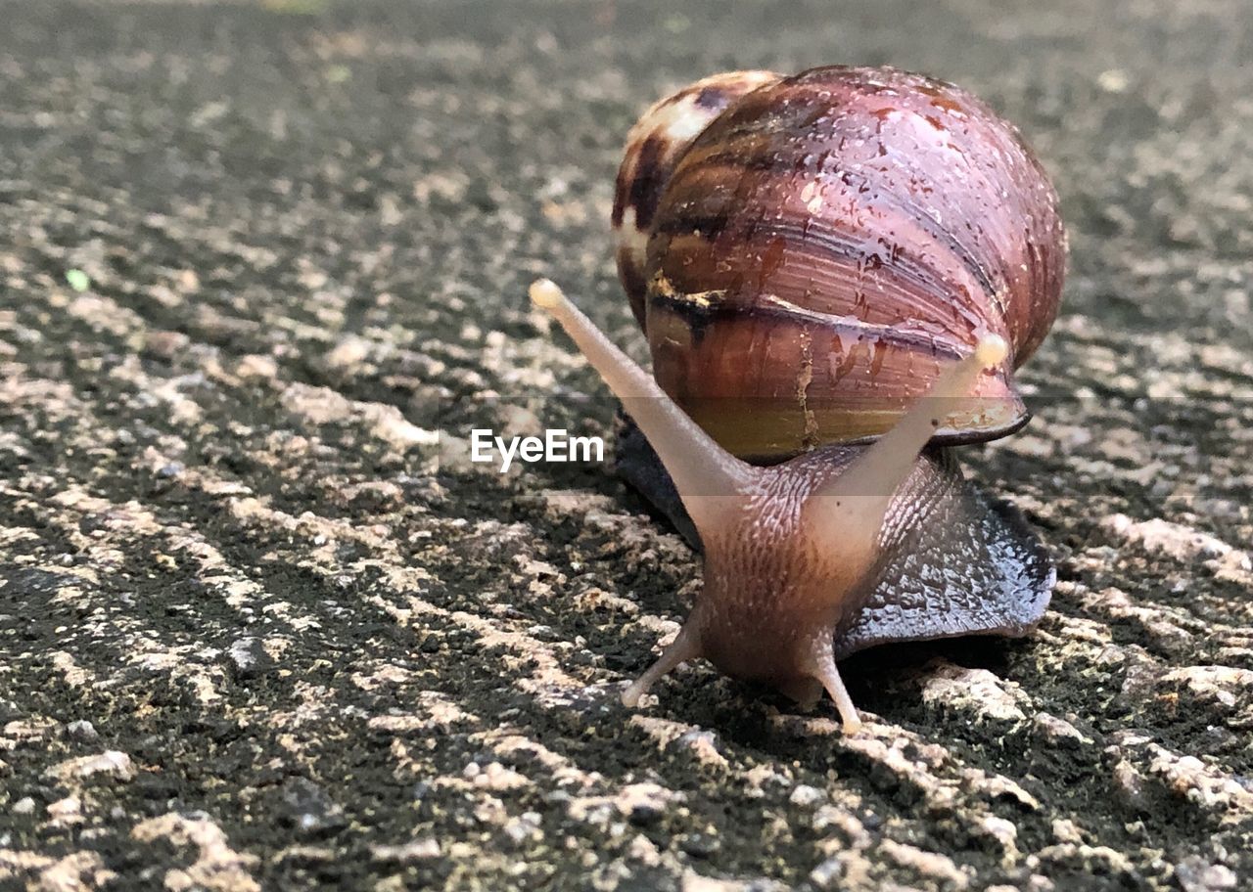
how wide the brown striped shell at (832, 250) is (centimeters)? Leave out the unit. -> 4.0
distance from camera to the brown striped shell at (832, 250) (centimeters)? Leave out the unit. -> 13.2
